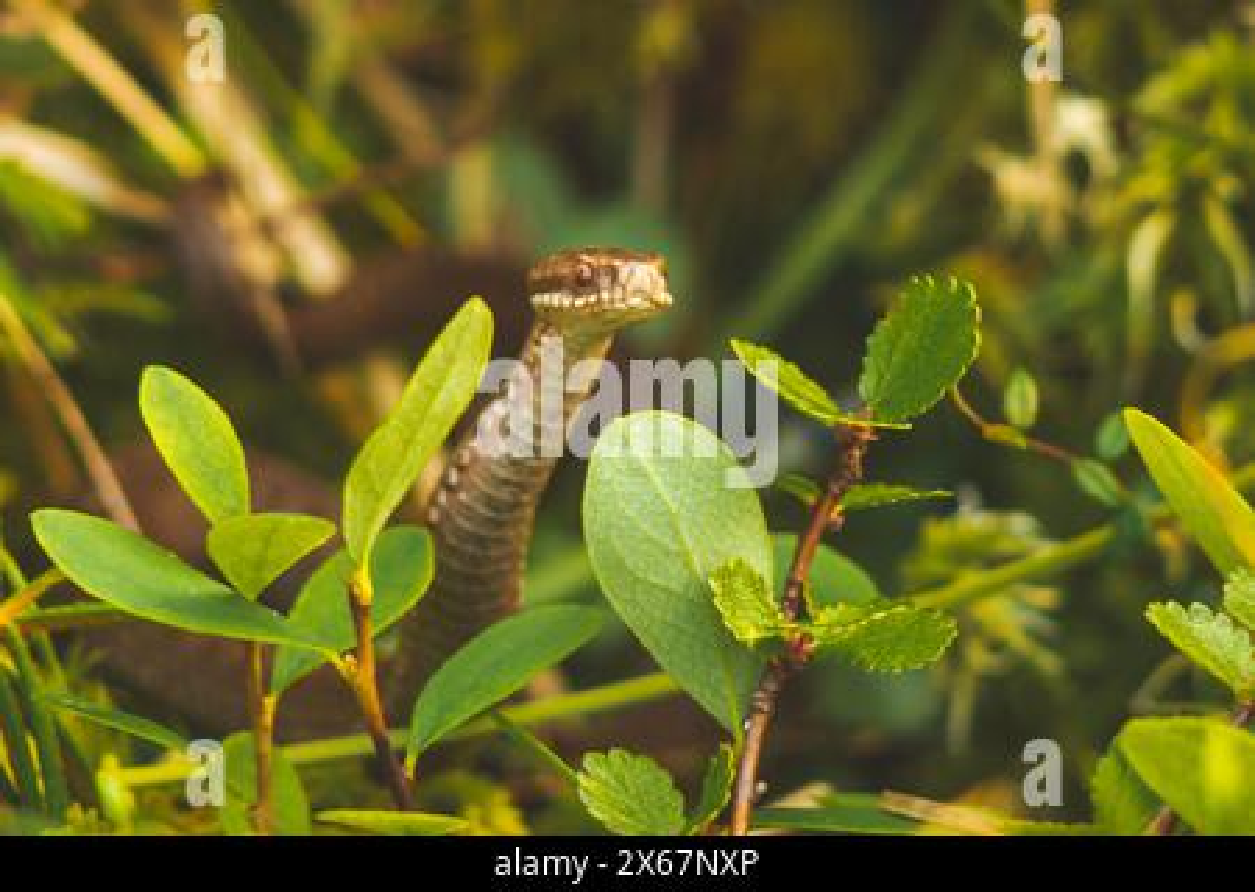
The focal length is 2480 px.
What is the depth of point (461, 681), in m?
0.369
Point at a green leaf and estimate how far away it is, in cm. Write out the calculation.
Location: (676, 550)
Opposite edges: (640, 413), (729, 728)
Size in the image = √((729 − 640)² + (728 − 413)²) = 327 px
Physical size ≈ 4.8 cm
Depth = focal length × physical size ÷ size in the image = 2480 × 4.8 ÷ 327 = 36.4 cm
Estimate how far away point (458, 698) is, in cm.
36.7
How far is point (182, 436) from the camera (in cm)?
35.6
